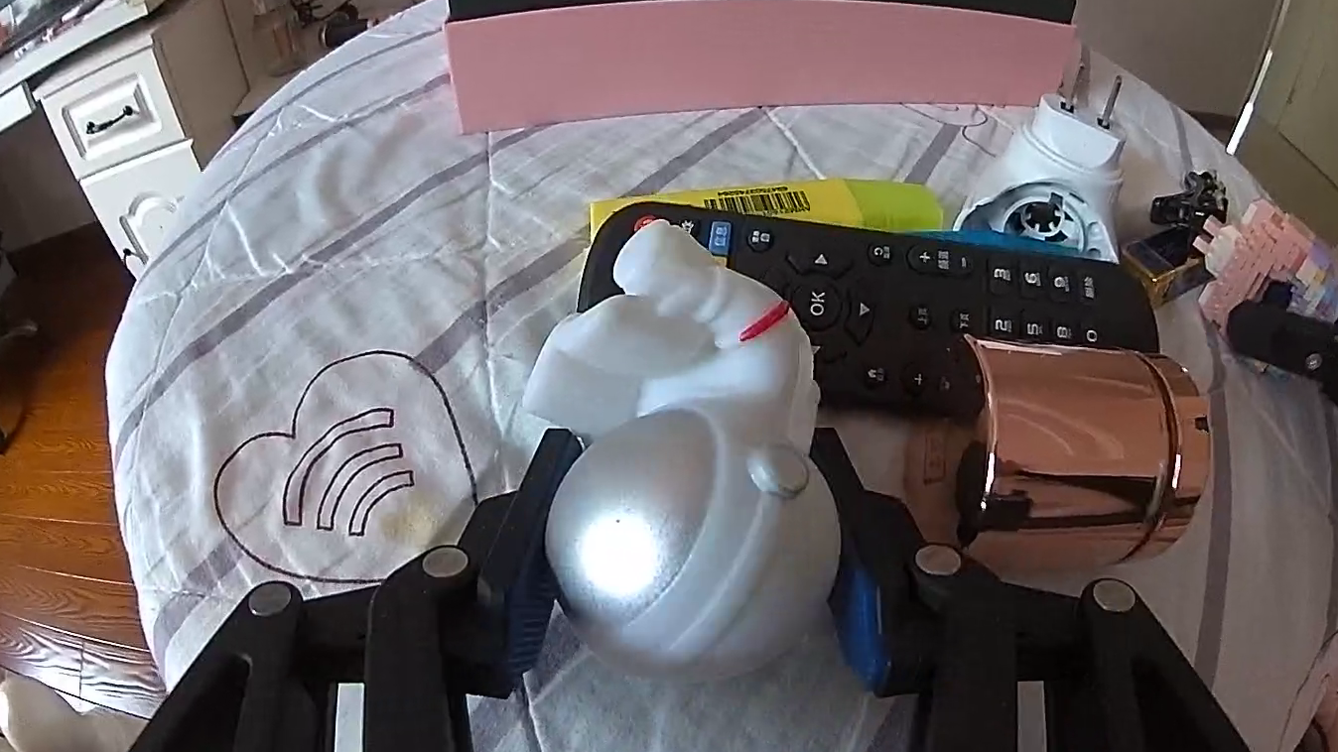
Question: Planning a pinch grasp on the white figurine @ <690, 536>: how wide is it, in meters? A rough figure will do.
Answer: 0.04 meters

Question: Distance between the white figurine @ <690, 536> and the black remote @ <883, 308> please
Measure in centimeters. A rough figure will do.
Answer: 8 centimeters

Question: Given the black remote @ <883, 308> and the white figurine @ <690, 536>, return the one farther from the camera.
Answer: the black remote

